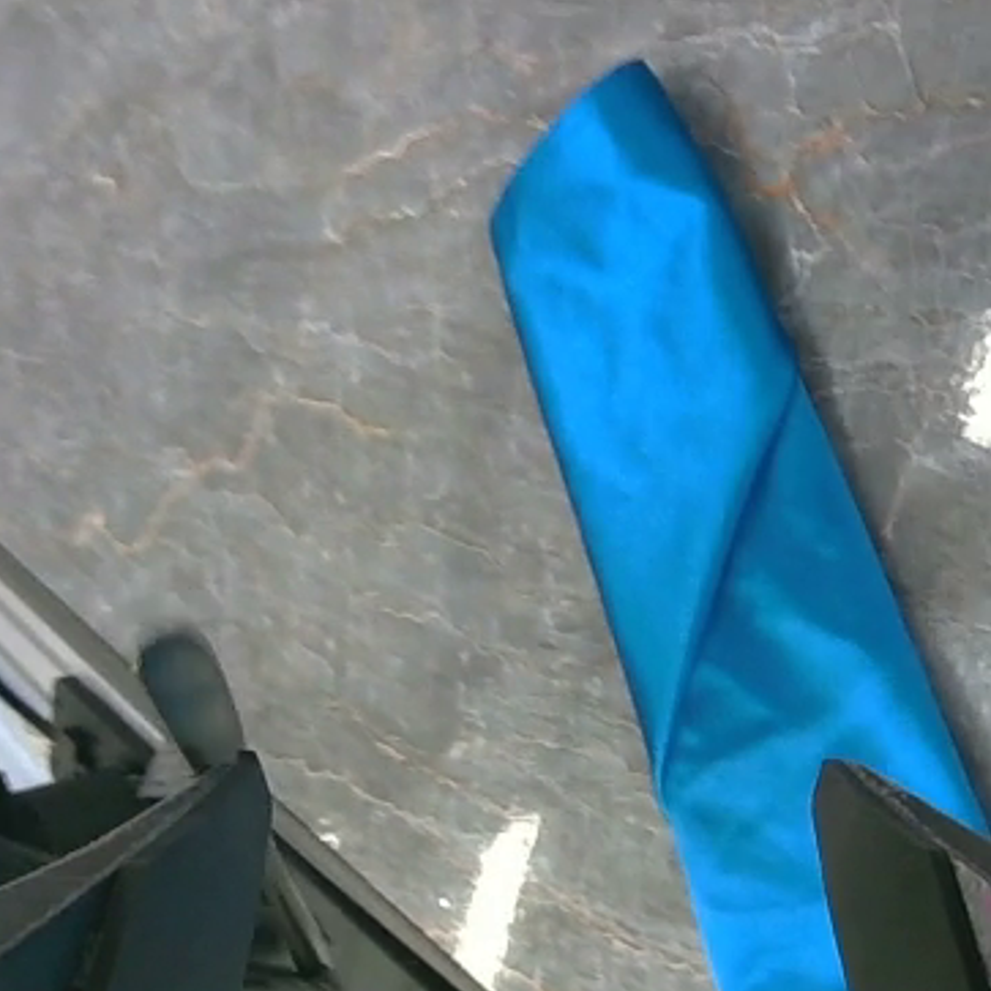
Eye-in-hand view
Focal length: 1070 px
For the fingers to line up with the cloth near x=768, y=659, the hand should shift 2 in right.
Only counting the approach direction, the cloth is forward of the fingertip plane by 4 in.
